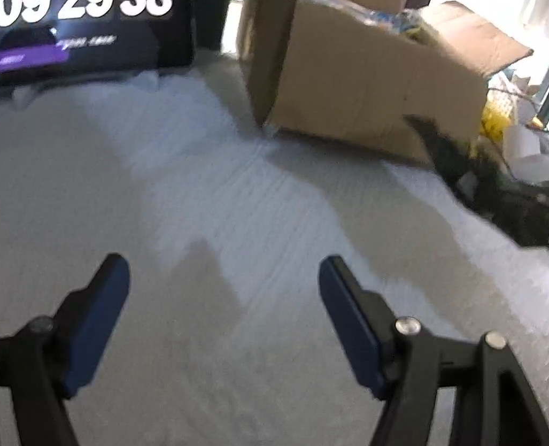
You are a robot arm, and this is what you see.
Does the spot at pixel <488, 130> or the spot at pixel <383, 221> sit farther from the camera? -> the spot at pixel <488, 130>
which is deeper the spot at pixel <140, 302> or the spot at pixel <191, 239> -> the spot at pixel <191, 239>
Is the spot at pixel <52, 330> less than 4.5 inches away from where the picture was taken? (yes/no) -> yes
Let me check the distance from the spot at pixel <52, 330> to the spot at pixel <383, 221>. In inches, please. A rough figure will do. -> 10 inches
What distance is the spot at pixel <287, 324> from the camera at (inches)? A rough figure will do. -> 7 inches
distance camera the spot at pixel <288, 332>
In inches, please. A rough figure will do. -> 7 inches
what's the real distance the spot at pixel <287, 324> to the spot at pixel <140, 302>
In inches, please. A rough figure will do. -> 3 inches
